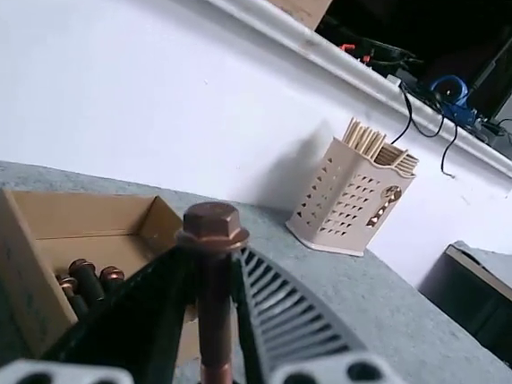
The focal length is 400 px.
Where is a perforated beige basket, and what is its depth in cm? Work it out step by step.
Location: (354, 192)
Endpoints: (322, 250), (372, 161)
Size in the image = √((372 - 322)² + (250 - 161)²) = 102 px
Physical size ≈ 15.9 cm
Depth = focal length · physical size / size in the image = 400 · 15.9 / 102 = 62.4 cm
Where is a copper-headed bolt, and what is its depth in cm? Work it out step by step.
Location: (111, 278)
Endpoints: (102, 284), (120, 269)
Size in the image = √((120 - 102)² + (284 - 269)²) = 23 px
Physical size ≈ 1.8 cm
Depth = focal length · physical size / size in the image = 400 · 1.8 / 23 = 31.3 cm
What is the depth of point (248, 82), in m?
0.56
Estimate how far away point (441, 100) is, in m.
0.86
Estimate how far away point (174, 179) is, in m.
0.58
